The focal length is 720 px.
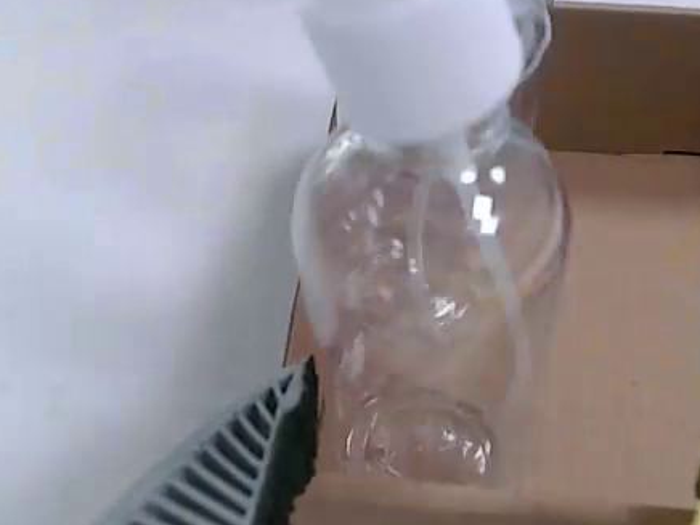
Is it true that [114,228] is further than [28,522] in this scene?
Yes

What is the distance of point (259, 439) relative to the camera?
4.42 inches

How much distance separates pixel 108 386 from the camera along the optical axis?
23.6 centimetres

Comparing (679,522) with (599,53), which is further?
(599,53)

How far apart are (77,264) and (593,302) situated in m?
0.187

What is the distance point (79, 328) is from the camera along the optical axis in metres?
0.254

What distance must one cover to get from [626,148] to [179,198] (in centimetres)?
17.8

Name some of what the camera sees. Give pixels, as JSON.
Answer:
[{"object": "clear bottle", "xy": [426, 289]}]

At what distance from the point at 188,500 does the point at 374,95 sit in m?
0.064

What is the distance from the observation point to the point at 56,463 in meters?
0.218

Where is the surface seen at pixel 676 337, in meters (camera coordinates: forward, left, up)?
(0.229, -0.105, -0.024)

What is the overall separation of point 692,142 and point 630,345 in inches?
3.71

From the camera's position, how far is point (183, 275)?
0.882 ft

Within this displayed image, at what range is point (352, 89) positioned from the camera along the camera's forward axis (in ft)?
0.365

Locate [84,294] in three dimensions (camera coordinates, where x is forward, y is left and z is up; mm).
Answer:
(265, 95, -12)

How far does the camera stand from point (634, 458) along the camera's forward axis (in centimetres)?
20.4

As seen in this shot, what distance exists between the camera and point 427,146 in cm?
11.7
